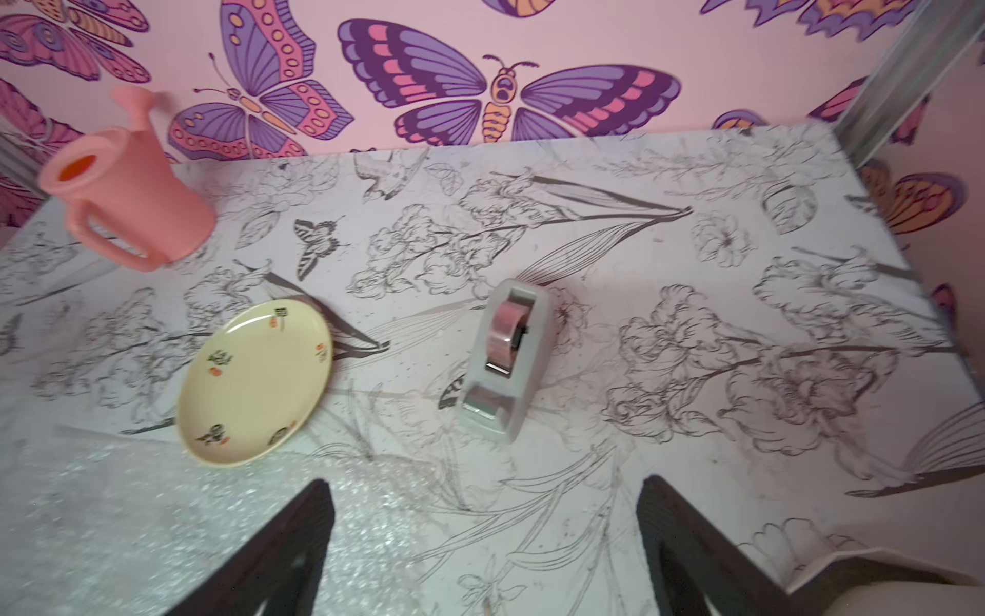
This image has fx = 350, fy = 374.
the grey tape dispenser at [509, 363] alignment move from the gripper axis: Right 1.7 cm, then down 7.1 cm.
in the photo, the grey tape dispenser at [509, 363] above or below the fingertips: Above.
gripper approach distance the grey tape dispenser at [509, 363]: 15.8 cm.
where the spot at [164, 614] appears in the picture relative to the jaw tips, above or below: Below.
